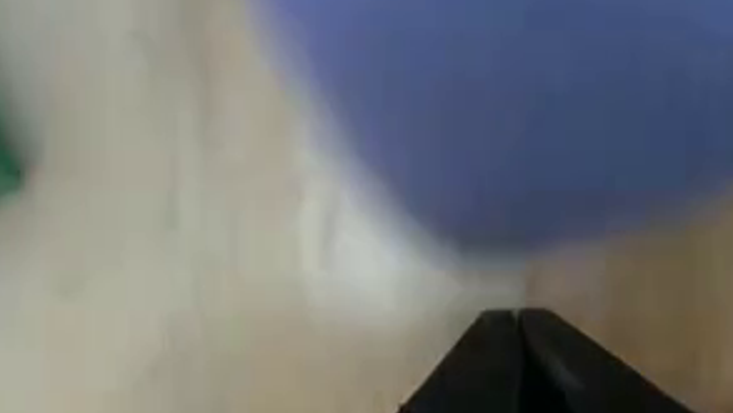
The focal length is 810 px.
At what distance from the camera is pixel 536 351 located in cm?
8.9

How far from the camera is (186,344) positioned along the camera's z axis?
0.124 metres

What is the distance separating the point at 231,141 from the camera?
12.3 centimetres

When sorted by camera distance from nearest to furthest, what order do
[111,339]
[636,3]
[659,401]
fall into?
[659,401], [636,3], [111,339]

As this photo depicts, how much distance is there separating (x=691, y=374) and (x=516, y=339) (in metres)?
0.031

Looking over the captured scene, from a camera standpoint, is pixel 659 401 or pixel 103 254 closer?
pixel 659 401

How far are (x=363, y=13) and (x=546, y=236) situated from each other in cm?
4.0

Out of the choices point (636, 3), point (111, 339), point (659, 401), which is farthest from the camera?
point (111, 339)

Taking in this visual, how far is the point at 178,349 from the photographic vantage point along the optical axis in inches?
4.91

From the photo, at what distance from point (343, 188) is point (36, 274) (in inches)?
2.00

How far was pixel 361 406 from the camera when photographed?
0.118m

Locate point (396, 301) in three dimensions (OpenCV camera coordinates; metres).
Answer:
(0.005, 0.014, 0.117)

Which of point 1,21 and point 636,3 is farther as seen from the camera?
point 1,21

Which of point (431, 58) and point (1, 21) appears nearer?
point (431, 58)

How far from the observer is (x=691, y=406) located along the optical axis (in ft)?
0.349

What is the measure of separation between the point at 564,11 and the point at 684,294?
1.65 inches

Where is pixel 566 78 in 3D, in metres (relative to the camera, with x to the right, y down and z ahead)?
(0.027, -0.017, 0.108)

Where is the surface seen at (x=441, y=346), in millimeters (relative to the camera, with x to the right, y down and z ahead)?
(11, 20, 115)

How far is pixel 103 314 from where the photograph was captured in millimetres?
128

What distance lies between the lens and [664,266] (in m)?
0.107

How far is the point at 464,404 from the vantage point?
76 mm

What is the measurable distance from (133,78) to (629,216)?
7.6cm
